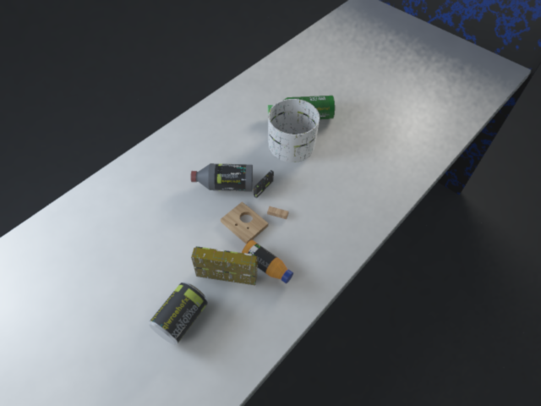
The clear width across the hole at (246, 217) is 3.3 centimeters.
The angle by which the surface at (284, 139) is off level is 90°.
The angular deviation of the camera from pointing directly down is 35°.
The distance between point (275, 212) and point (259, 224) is 5.4 centimeters.
